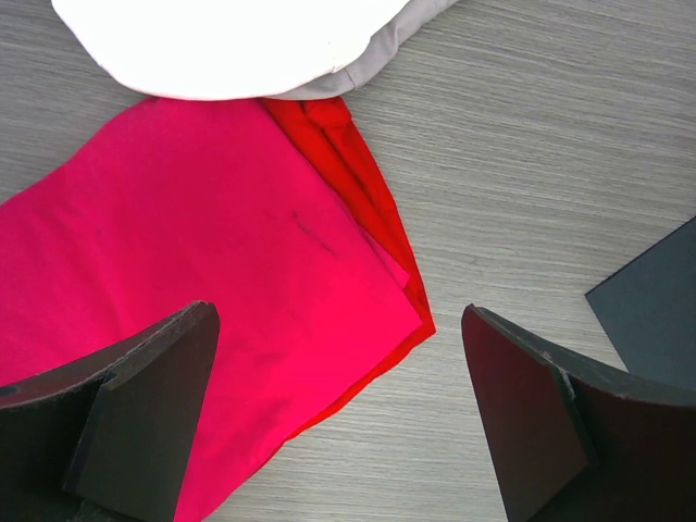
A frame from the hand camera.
Sliding the red cloth at pixel x=189, y=201 straight sideways out of the frame, which way is the longer trip, left or right?
Answer:
right
To centre the red cloth at pixel x=189, y=201 in view, should the wrist camera pan left or right?
Answer:
left
